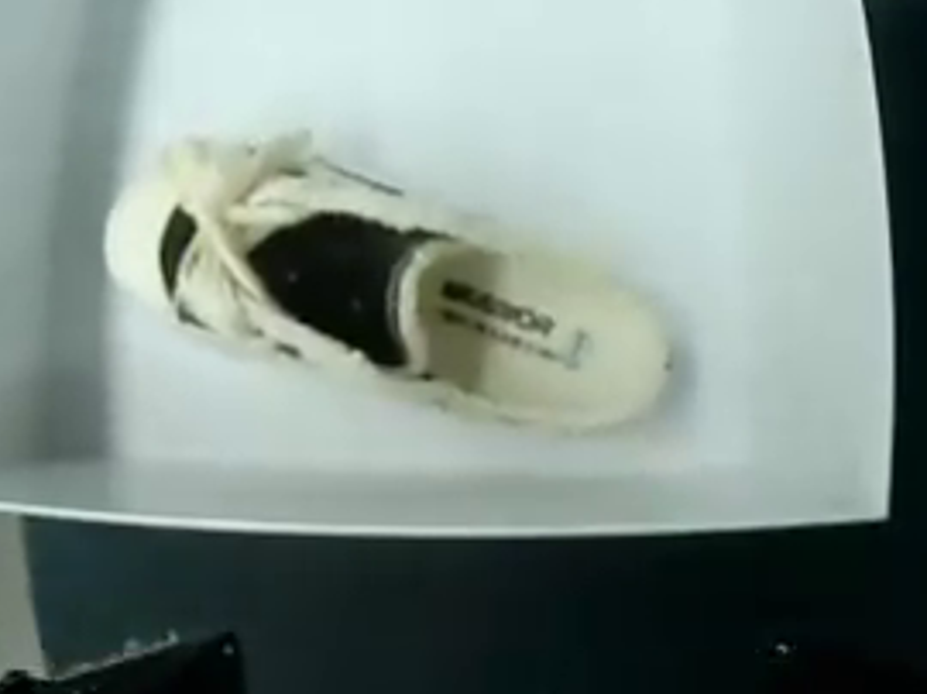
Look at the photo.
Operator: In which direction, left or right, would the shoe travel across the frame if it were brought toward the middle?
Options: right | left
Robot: right
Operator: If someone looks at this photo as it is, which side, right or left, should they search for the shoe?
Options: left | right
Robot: left
